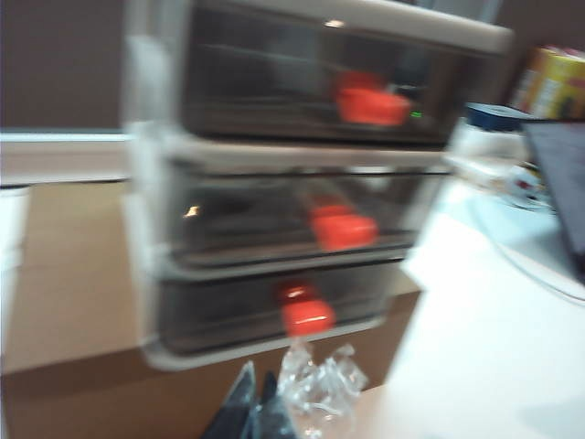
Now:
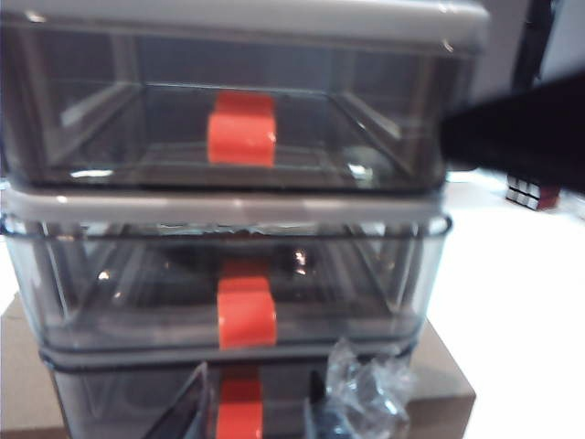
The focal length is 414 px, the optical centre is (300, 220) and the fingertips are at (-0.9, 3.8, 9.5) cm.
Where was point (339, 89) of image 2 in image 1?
[400, 71]
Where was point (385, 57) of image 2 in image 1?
[438, 53]
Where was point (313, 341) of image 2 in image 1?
[356, 254]
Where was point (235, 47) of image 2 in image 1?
[359, 40]
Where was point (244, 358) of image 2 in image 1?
[317, 266]
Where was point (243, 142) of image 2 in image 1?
[372, 107]
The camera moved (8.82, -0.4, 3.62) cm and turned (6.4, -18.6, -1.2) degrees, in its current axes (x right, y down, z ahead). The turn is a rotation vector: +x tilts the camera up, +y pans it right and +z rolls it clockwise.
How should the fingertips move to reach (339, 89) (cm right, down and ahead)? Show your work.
In image 1: (400, 71)
Lens distortion: small
With the camera's turn undone = (400, 71) rotated by (-6.4, 18.6, 1.2) degrees = (557, 108)
Disparity in x = 557 - 339 = 218 px
Pixels from centre = 557 - 300 = 257 px
Depth = (focal length · move right - pixels from centre · move ahead) / disparity = (414 · 8.82 - 257 · 3.62) / 218 = (3651.48 - 930.34) / 218 = 2721.14 / 218 = 12.5 cm
Right of the camera = (x - centre x) · depth / focal length = (339 - 300) · 12.5 / 414 = 1.2 cm
Down from the camera = (y - centre y) · depth / focal length = (89 - 220) · 12.5 / 414 = -4.0 cm
Offset = (right, down, depth) - fingertips = (1.2, -4.0, 12.5) - (-0.9, 3.8, 9.5) = (2.1, -7.8, 3.0) cm
Would the fingertips close on that exact spot? no
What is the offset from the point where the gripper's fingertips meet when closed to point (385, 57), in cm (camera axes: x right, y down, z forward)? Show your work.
In image 1: (438, 53)
Lens distortion: small
With the camera's turn undone = (438, 53) rotated by (-6.4, 18.6, 1.2) degrees = (606, 85)
Disparity in x = 606 - 385 = 221 px
Pixels from centre = 606 - 300 = 306 px
Depth = (focal length · move right - pixels from centre · move ahead) / disparity = (414 · 8.82 - 306 · 3.62) / 221 = (3651.48 - 1107.72) / 221 = 2543.76 / 221 = 11.5 cm
Right of the camera = (x - centre x) · depth / focal length = (385 - 300) · 11.5 / 414 = 2.4 cm
Down from the camera = (y - centre y) · depth / focal length = (57 - 220) · 11.5 / 414 = -4.5 cm
Offset = (right, down, depth) - fingertips = (2.4, -4.5, 11.5) - (-0.9, 3.8, 9.5) = (3.3, -8.3, 2.0) cm
Would the fingertips close on that exact spot? no
